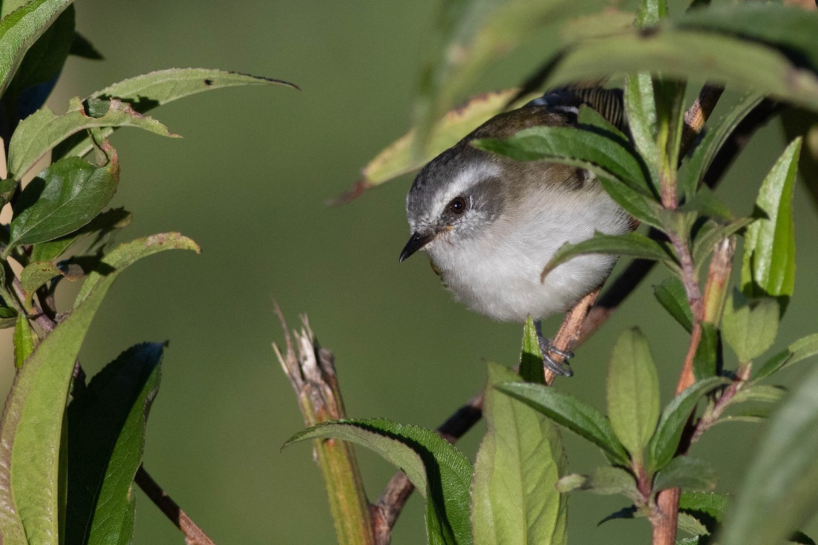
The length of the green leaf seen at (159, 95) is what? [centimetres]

6.1 centimetres end to end.

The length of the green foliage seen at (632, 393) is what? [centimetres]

2.8 centimetres end to end.

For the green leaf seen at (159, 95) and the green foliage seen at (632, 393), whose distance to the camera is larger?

I'd go with the green leaf.

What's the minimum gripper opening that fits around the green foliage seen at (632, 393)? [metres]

That'd be about 0.011 metres.

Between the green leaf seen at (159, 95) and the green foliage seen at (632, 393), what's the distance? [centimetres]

13.9 centimetres

